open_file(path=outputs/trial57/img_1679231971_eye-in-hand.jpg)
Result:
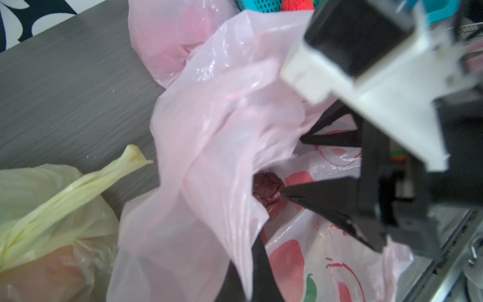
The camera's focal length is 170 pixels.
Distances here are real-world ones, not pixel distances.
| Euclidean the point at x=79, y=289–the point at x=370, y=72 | 304 millimeters. |
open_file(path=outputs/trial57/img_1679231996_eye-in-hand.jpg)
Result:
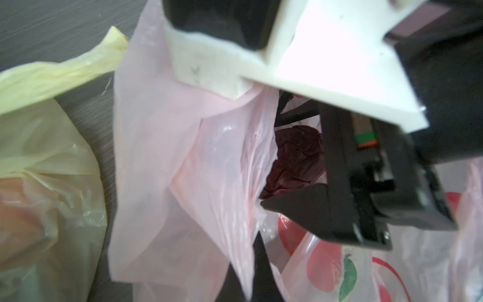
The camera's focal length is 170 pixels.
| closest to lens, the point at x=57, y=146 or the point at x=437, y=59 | The point at x=437, y=59. |
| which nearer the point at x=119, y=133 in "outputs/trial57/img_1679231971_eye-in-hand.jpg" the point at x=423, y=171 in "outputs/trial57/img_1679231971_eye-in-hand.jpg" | The point at x=423, y=171 in "outputs/trial57/img_1679231971_eye-in-hand.jpg". |
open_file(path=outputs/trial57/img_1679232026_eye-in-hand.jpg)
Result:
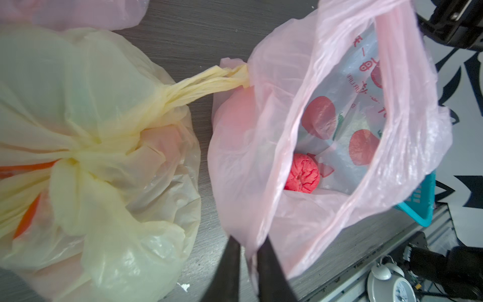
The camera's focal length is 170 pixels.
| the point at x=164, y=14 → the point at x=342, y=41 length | 311 millimeters. |
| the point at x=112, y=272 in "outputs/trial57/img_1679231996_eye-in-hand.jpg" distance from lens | 148 millimeters. |
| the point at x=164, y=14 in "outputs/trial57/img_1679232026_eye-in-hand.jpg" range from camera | 283 millimeters. |
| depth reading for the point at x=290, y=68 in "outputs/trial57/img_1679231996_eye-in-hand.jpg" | 46 millimeters. |
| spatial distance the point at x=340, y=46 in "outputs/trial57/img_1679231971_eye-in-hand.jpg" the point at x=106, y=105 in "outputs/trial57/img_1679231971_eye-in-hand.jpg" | 351 millimeters. |
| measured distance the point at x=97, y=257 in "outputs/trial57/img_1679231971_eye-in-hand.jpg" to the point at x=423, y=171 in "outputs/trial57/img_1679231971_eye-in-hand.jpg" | 294 millimeters. |
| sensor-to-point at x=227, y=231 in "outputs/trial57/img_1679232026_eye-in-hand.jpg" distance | 95 millimeters. |
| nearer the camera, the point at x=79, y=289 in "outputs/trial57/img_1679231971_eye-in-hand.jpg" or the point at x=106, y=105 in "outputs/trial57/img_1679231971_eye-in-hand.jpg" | The point at x=79, y=289 in "outputs/trial57/img_1679231971_eye-in-hand.jpg". |
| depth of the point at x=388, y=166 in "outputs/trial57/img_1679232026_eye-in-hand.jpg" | 111 millimeters. |
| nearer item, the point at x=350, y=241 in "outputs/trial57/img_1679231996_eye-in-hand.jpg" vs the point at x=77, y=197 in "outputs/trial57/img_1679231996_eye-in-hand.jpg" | The point at x=350, y=241 in "outputs/trial57/img_1679231996_eye-in-hand.jpg". |
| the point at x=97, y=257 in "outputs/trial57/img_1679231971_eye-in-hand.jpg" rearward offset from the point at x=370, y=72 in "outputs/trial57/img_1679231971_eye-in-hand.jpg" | 123 millimeters. |
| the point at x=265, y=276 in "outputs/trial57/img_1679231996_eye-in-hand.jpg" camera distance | 63 millimeters. |
